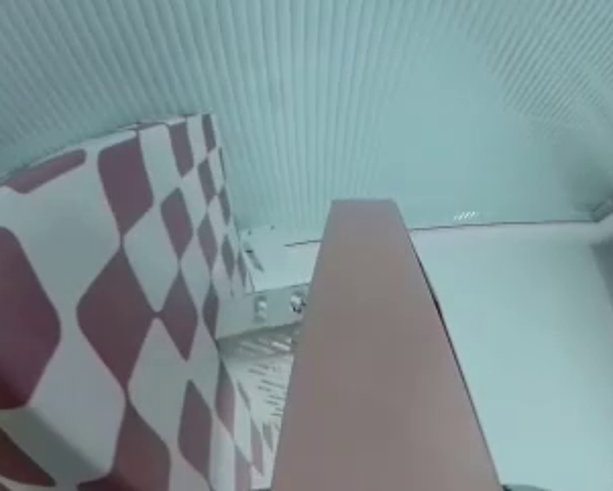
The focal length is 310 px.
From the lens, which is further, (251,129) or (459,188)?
(459,188)

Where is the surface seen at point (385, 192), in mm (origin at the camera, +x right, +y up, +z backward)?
(235, 168, -951)

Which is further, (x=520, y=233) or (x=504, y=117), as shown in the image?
(x=520, y=233)

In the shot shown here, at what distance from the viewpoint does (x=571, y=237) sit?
114.5 centimetres

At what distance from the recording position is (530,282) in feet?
4.451

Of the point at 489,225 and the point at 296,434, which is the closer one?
the point at 296,434

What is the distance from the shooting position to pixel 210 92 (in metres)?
0.641

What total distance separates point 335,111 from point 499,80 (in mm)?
359

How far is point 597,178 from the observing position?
2.590 feet

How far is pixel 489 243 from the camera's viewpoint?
1234 millimetres

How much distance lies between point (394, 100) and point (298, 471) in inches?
28.66

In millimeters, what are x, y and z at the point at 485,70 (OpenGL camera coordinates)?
(338, 390, -571)

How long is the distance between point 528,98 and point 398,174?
0.391m

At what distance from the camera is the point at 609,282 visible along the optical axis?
1355 millimetres

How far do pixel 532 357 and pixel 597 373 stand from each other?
0.493m

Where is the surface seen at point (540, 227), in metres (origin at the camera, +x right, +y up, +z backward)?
(0.967, 0.139, -1.101)

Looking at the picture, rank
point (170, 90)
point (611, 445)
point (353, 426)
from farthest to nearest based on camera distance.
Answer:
1. point (611, 445)
2. point (170, 90)
3. point (353, 426)

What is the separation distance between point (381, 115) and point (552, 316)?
54.93 inches

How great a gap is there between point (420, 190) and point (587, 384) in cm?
141.2

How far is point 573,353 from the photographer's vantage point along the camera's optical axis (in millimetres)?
1162

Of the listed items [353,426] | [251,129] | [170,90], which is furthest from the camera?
[251,129]

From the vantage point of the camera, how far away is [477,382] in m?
1.132

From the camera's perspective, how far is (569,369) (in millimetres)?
1122
